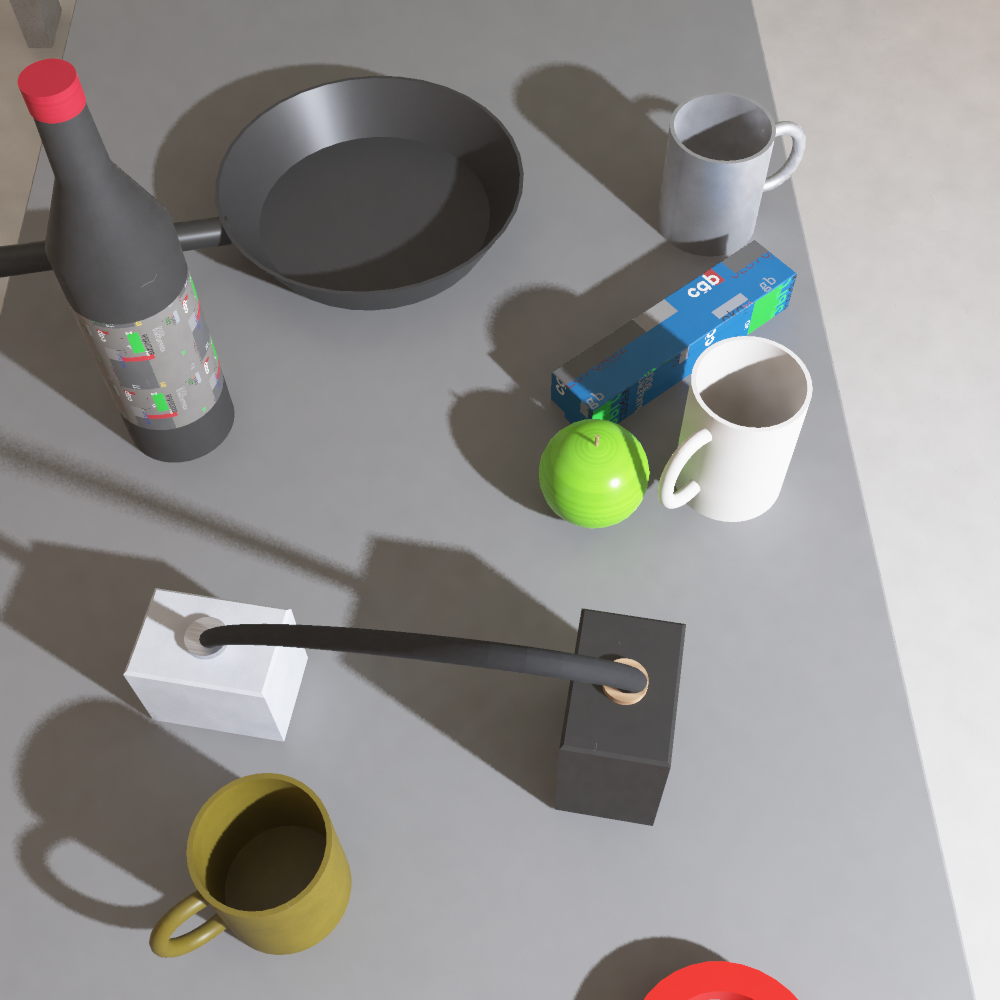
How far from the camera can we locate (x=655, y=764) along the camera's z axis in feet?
2.104

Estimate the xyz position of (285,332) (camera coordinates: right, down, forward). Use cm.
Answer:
(-16.3, -12.7, 93.2)

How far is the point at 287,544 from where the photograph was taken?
2.733ft

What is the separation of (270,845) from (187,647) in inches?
4.99

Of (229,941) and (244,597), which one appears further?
(244,597)

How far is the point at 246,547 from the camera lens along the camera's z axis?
832mm

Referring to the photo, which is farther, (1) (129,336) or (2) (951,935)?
(1) (129,336)

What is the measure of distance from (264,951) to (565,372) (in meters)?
0.422

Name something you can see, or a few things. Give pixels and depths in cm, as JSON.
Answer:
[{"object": "bottle", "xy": [126, 280], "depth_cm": 71.4}]

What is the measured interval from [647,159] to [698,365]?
321mm

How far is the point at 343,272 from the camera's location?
95.8cm

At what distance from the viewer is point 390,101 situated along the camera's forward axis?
1.025 metres

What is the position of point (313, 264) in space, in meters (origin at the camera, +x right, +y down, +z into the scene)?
(-0.146, -0.185, 0.963)

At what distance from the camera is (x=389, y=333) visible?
3.052ft

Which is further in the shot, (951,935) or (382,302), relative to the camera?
(382,302)

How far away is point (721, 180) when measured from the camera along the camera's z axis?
0.900 metres

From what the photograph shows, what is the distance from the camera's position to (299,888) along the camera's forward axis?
706mm

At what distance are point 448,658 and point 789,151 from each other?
5.671 feet
